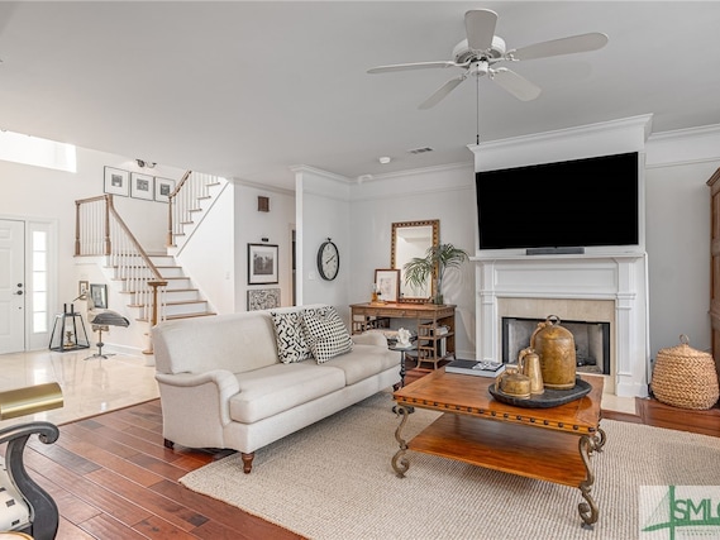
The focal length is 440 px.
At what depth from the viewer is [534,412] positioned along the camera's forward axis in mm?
2227

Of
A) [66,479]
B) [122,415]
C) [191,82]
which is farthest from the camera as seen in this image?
[122,415]

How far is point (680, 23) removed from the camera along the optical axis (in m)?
2.40

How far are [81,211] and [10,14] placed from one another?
19.5ft

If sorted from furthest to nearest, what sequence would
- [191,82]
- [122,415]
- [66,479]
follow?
[122,415]
[191,82]
[66,479]

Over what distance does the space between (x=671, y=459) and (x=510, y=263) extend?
7.61ft

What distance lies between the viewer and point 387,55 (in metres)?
2.77

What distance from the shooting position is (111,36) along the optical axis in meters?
2.53

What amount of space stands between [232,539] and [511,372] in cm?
163

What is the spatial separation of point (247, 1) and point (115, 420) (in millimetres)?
3286

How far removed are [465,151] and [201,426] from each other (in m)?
3.91

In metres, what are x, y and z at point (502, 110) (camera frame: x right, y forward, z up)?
(1.21, 3.74, 1.35)

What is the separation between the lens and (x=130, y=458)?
2.92 meters

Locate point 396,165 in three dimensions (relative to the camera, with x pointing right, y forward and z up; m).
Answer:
(0.47, 5.65, 1.34)

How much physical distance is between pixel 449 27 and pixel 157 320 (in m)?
5.39

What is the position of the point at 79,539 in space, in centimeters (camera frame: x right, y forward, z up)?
(-130, 206, -125)

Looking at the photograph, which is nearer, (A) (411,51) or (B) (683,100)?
(A) (411,51)

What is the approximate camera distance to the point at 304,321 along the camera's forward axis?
12.3 feet

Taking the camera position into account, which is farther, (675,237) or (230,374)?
(675,237)

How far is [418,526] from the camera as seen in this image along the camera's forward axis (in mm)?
2079

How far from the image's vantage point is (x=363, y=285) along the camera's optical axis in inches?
253

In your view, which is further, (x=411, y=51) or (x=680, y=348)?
(x=680, y=348)

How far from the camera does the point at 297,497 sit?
2.38m
